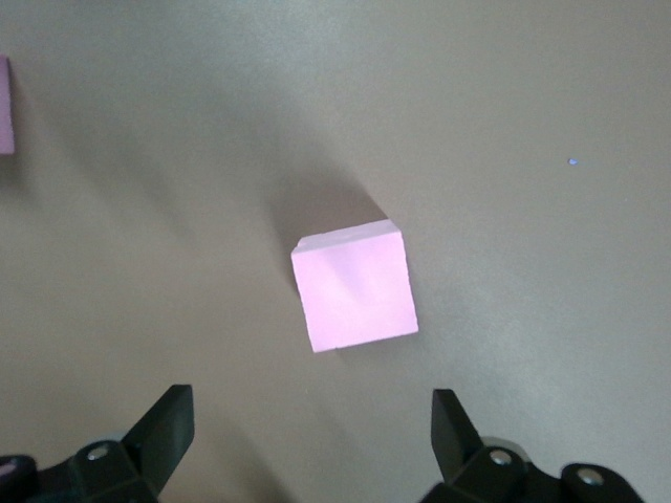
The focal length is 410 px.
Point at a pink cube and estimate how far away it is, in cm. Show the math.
Pixel: (354, 288)
Endpoints: (300, 296), (408, 274)
Apparent size = √((408 − 300)² + (296 − 274)²) = 110 px
Physical size ≈ 6.1 cm
Depth = focal length × physical size ÷ apparent size = 410 × 6.1 ÷ 110 = 22.7 cm
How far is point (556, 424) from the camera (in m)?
0.30
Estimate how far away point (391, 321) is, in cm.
23.0
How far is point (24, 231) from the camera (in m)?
0.29
